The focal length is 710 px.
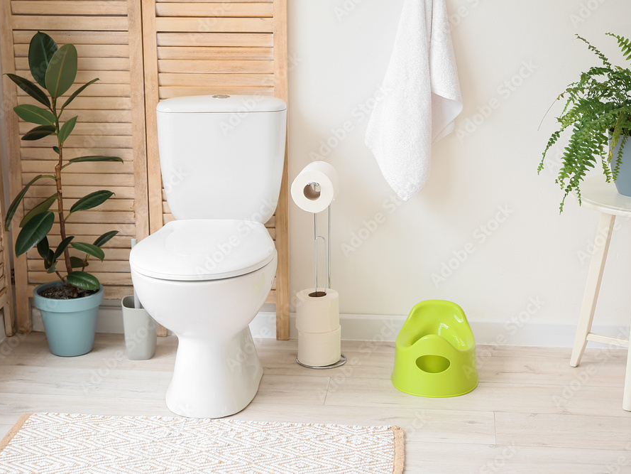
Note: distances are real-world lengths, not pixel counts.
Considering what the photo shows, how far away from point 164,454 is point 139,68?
46.4 inches

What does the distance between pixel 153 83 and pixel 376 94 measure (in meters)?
0.70

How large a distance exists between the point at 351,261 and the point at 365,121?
0.47 metres

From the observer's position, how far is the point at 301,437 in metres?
1.86

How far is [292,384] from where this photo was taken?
2.14 m

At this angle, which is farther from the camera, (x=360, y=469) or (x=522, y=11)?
(x=522, y=11)

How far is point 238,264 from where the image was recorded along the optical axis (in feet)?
5.86

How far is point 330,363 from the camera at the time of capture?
7.37ft

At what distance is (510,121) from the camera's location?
7.25ft

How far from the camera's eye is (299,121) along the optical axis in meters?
2.27

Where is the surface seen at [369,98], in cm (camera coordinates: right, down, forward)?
(17, -43, 222)

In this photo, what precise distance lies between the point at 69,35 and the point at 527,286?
1682 mm

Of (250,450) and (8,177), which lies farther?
(8,177)

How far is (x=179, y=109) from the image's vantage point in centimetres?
208

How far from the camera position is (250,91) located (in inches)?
87.9

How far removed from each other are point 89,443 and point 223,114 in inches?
38.7

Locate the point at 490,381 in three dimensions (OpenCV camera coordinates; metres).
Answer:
(0.53, 0.44, 2.15)

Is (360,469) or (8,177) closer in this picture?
(360,469)

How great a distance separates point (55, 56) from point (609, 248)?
182 cm

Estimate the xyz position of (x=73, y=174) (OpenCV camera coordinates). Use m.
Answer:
(-0.81, -0.21, 2.36)

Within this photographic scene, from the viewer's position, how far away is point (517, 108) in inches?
86.5
